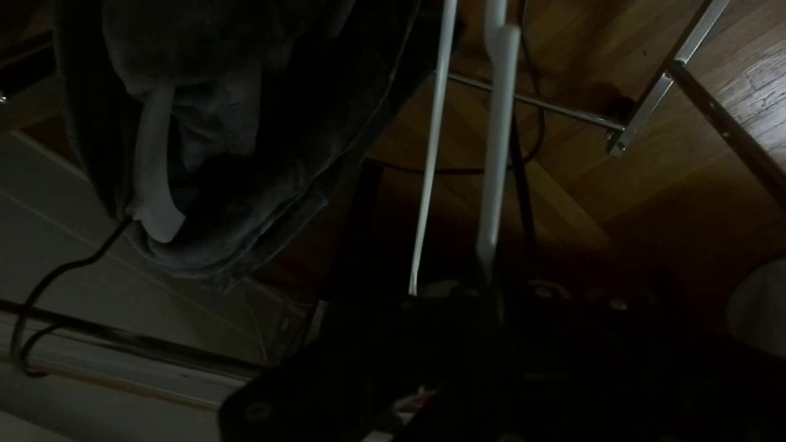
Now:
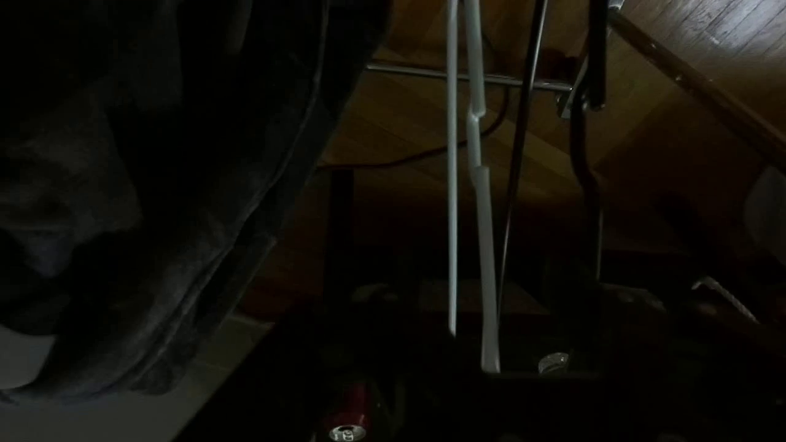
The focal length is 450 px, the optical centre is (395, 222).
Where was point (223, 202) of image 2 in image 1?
[308, 156]
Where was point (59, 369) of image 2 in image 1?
[188, 239]
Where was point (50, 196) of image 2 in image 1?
[217, 113]
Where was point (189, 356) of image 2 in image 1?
[241, 273]
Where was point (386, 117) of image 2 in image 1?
[430, 127]
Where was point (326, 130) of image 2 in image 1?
[383, 123]
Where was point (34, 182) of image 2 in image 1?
[215, 100]
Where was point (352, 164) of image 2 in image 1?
[387, 161]
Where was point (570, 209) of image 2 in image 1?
[571, 257]
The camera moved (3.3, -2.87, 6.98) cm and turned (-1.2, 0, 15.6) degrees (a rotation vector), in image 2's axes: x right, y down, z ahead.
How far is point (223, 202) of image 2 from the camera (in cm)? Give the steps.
Same point in image 1: (308, 156)
Lens distortion: small
Corrected for the turn = (308, 156) rotated by (1.2, 0, -15.6) degrees = (292, 172)
Parallax in x = 292 - 223 = 69 px
Pixels from centre = 292 - 395 = -103 px
Depth = (focal length * move right - pixels from centre * move ahead) / parallax = (450 * 3.3 - (-103) * 6.98) / 69 = (1485 - (-718.94)) / 69 = 2203.94 / 69 = 31.9 cm
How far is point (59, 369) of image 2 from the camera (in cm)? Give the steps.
Same point in image 1: (188, 239)
Lens distortion: small
Corrected for the turn = (188, 239) rotated by (1.2, 0, -15.6) degrees = (199, 285)
Parallax in x = 199 - 59 = 140 px
Pixels from centre = 199 - 395 = -196 px
Depth = (focal length * move right - pixels from centre * move ahead) / parallax = (450 * 3.3 - (-196) * 6.98) / 140 = (1485 - (-1368.08)) / 140 = 2853.08 / 140 = 20.4 cm
